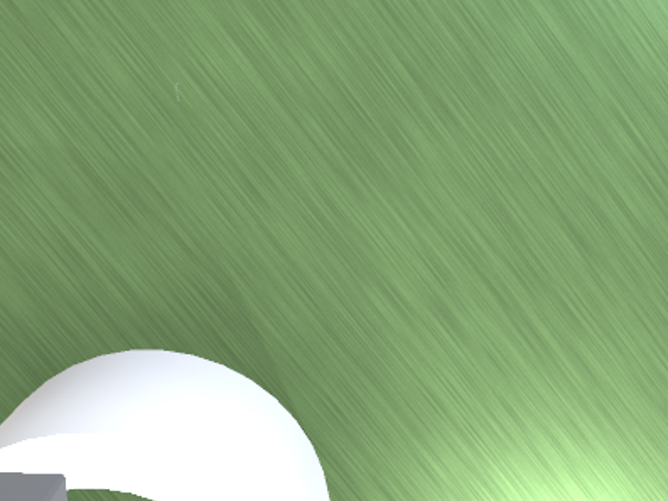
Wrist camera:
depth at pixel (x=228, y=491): 18.0 cm.
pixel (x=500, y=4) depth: 19.3 cm.
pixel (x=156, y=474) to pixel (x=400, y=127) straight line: 10.5 cm.
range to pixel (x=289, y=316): 21.9 cm.
